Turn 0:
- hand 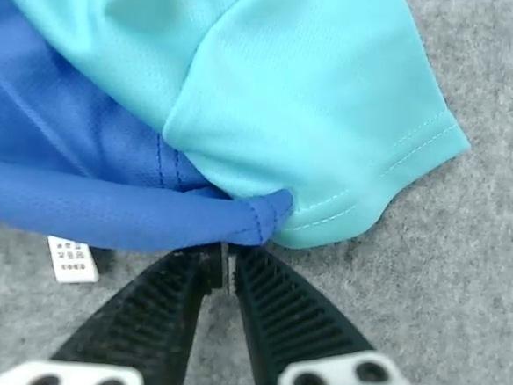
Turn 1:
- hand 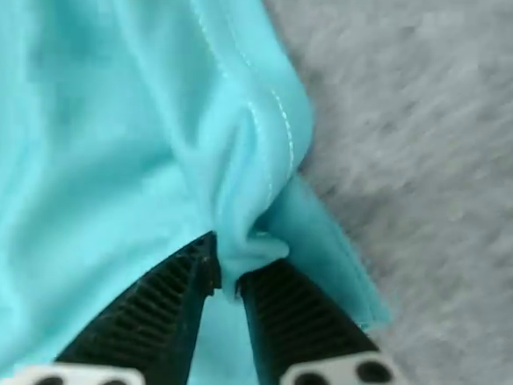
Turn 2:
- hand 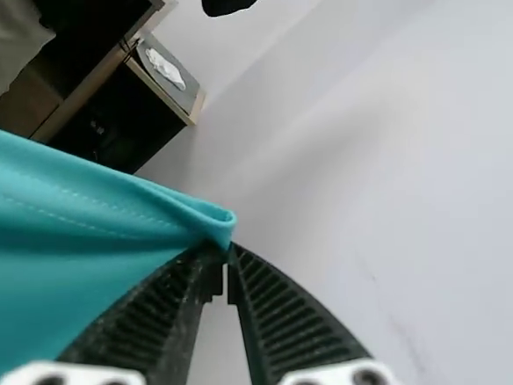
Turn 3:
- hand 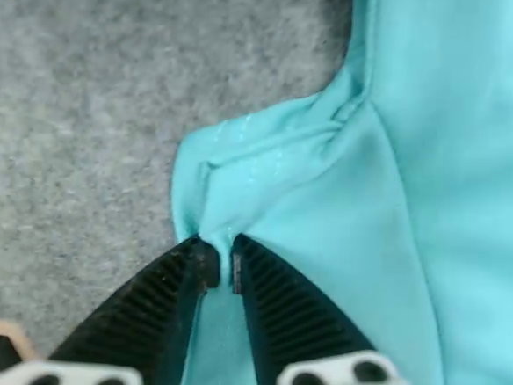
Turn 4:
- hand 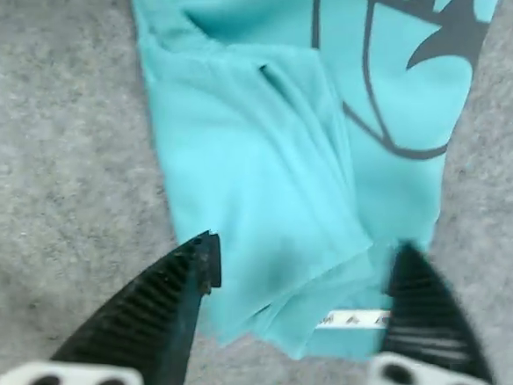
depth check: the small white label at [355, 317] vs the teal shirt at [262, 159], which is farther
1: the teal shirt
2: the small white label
2
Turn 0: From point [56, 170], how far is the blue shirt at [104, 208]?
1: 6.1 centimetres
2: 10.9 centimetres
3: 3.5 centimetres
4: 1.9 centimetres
3
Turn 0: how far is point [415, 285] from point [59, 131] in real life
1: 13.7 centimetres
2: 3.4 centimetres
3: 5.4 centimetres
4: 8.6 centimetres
1
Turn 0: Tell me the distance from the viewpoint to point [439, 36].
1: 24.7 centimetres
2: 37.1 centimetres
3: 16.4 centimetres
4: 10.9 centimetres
3
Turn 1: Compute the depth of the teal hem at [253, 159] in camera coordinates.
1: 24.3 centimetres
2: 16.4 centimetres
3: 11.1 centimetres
3
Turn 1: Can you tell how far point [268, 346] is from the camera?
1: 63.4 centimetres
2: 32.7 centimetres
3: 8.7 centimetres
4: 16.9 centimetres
3
